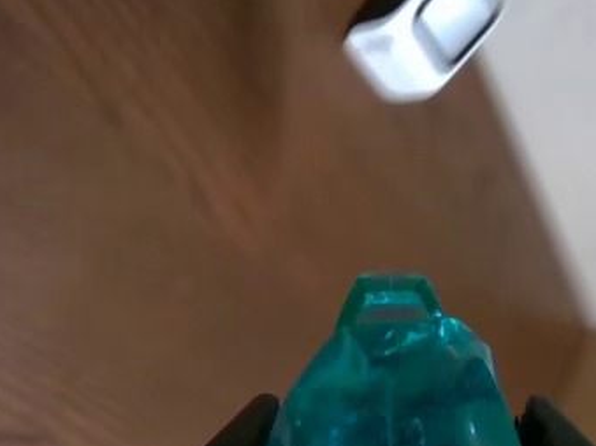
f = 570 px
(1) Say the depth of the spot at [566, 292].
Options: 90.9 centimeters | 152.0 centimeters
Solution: 90.9 centimeters
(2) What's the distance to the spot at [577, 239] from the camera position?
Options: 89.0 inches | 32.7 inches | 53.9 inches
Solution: 32.7 inches
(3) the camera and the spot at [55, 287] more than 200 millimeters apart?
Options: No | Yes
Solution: Yes
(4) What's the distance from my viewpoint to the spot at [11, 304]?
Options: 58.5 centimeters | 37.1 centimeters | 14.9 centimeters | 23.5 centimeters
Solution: 37.1 centimeters
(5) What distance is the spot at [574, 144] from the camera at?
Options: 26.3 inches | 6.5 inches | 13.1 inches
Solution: 26.3 inches
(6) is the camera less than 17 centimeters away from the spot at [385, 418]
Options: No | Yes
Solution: Yes
